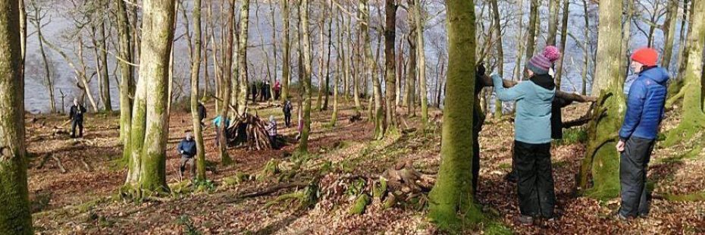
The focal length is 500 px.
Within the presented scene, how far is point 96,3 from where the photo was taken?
1995cm

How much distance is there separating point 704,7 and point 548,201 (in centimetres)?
630

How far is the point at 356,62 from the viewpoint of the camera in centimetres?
2411

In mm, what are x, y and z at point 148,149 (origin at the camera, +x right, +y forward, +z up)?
(-3569, 8789, -563)

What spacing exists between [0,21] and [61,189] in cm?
921

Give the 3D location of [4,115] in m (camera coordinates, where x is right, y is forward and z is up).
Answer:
(-2.74, 3.96, 0.01)

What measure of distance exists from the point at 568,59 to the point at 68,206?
48036 mm

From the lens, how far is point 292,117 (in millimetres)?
25891

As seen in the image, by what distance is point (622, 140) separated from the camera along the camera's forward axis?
15.1 ft

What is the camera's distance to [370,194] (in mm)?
5758

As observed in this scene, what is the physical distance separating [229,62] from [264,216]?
24.4 feet

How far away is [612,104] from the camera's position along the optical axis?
17.1 ft

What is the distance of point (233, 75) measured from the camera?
1795 cm

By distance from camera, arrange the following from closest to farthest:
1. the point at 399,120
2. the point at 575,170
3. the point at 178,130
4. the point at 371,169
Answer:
the point at 575,170 < the point at 371,169 < the point at 399,120 < the point at 178,130

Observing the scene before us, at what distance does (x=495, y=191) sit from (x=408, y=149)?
628 cm

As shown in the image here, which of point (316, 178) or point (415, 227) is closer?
point (415, 227)

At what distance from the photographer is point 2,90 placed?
3.95 m

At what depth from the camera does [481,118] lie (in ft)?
16.6

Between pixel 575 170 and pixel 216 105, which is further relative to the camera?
pixel 216 105

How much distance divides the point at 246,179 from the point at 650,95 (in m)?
7.23

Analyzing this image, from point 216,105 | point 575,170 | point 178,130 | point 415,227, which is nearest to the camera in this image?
point 415,227

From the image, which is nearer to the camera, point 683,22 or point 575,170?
point 575,170

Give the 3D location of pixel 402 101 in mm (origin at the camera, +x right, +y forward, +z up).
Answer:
(3266, 33094, 1072)
